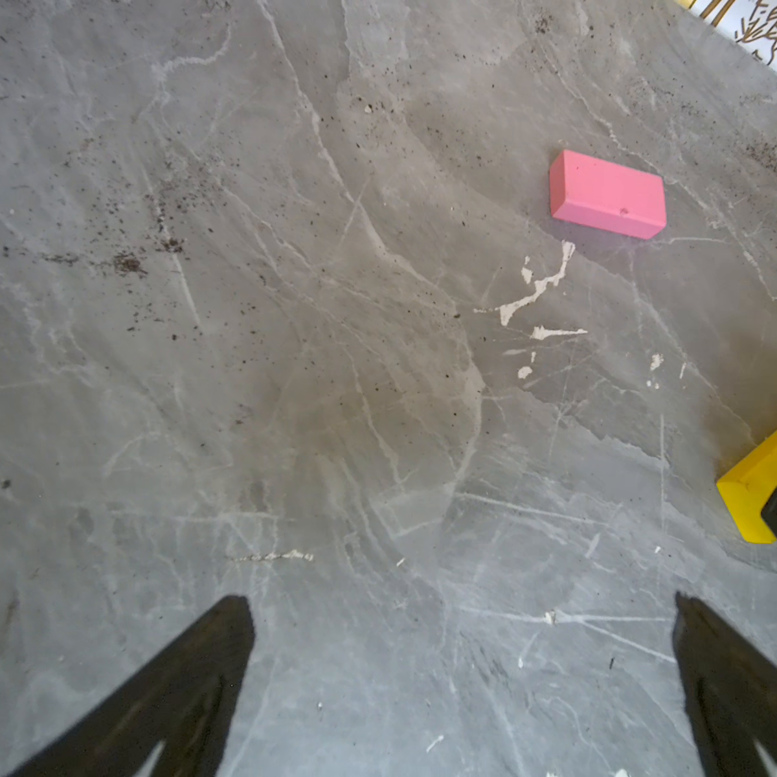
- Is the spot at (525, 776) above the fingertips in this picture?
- no
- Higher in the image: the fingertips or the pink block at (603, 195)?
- the pink block at (603, 195)
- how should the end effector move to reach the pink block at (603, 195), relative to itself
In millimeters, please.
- right 74 mm, then up 66 mm, then forward 169 mm
